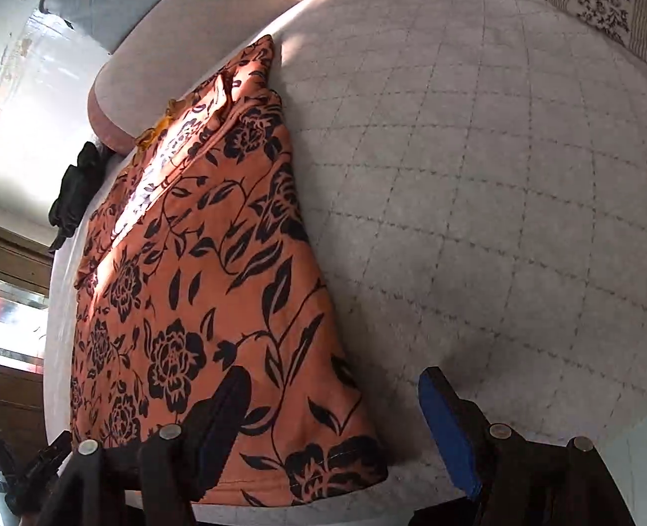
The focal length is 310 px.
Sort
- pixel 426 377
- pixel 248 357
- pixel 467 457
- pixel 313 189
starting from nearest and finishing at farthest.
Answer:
pixel 467 457 < pixel 426 377 < pixel 248 357 < pixel 313 189

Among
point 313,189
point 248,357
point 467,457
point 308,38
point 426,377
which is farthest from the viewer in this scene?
point 308,38

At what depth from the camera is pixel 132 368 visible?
0.24 m

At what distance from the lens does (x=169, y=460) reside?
0.06 meters

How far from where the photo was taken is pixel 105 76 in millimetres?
505

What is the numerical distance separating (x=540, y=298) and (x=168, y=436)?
0.14m

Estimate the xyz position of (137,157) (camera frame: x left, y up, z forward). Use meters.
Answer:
(0.340, 0.200, 0.471)

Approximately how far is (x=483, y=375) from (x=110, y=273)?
1.325 feet

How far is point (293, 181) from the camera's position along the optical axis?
0.688ft

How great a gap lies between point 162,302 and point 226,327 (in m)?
0.09

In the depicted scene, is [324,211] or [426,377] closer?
[426,377]

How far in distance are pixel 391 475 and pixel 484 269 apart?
4.12 inches

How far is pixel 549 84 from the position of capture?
130mm

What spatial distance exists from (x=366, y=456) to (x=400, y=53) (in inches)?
11.02

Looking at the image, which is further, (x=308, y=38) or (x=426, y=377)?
(x=308, y=38)

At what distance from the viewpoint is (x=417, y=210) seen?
15.3 centimetres

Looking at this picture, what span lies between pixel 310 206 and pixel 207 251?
0.09 meters

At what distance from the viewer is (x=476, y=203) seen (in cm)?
13.5

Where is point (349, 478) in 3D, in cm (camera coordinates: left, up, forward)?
(-1.1, -9.2, 10.9)

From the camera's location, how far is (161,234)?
272 millimetres

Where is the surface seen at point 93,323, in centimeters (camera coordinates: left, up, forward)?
(32.0, -7.6, 33.6)

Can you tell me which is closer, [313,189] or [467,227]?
[467,227]

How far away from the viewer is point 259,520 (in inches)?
5.83
